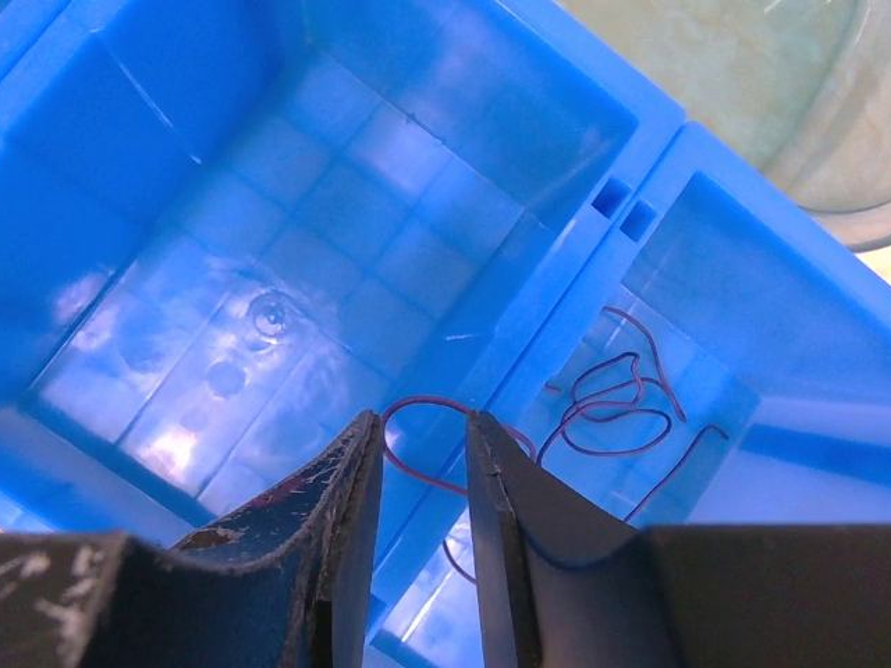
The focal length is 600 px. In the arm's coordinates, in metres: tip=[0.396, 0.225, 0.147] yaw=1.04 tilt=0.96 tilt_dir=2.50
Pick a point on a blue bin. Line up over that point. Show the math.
Blue bin: at (873, 423)
Spot straight below the gripper: (417, 417)
Offset right in the image ≈ 0.183 m
Offset up in the image ≈ -0.005 m
Image right, in the arm's axes = (cos(yaw), sin(yaw)) = (cos(1.04), sin(1.04)) = (0.506, 0.862)
Image up, in the arm's axes = (-sin(yaw), cos(yaw)) = (-0.862, 0.506)
Move = offset right · image right + offset up · image up = 0.183 · (0.506, 0.862) + (-0.005) · (-0.862, 0.506) = (0.097, 0.155) m
Target = tip + move = (0.396, 0.225) + (0.097, 0.155) = (0.493, 0.380) m
Distance to move = √(0.097² + 0.155²) = 0.183 m
Lined up to begin with (within 0.02 m)? 0.183 ≥ 0.02, so no
